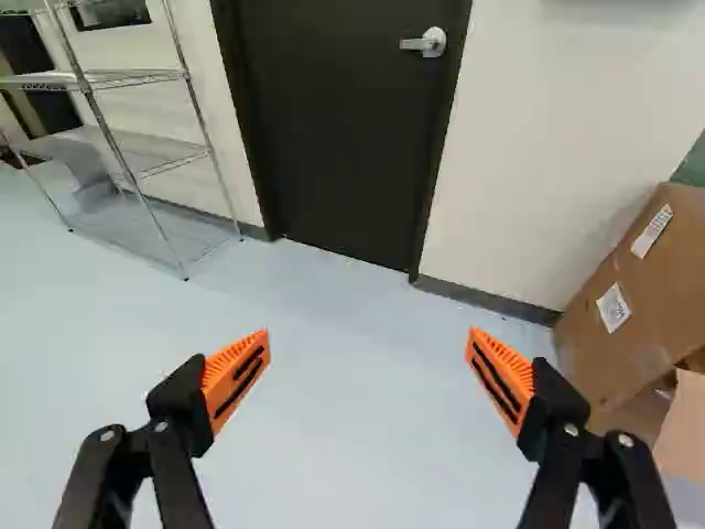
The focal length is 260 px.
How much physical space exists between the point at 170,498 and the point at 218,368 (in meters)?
0.061

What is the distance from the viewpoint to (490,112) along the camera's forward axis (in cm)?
85.0

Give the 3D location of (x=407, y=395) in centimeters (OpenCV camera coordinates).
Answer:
(17.1, 45.0, 99.7)

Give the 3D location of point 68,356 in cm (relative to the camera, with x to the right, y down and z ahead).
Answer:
(-122.6, 33.3, 106.3)

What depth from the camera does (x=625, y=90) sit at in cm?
68.7

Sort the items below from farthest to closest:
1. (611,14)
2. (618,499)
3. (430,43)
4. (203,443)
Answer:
(430,43) → (611,14) → (203,443) → (618,499)

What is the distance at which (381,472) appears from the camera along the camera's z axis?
2.654 feet

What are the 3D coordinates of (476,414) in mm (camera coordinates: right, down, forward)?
(414, 499, 944)

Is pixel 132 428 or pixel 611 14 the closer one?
pixel 611 14

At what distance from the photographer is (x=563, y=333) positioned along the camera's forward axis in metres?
1.075

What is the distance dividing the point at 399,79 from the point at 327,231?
0.842 m

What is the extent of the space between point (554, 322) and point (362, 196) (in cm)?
107.3

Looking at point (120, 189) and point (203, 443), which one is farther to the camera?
point (120, 189)

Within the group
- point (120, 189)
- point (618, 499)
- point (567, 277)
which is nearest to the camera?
point (618, 499)

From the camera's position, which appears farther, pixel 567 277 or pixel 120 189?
pixel 120 189

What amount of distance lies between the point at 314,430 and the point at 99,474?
0.936m

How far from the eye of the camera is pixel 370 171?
3.986 feet

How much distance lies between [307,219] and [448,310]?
0.954 m

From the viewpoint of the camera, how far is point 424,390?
100.9 centimetres

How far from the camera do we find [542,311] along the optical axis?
1.184 metres

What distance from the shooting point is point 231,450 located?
84.5 centimetres

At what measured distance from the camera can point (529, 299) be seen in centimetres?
119.1

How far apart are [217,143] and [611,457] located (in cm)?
171.7
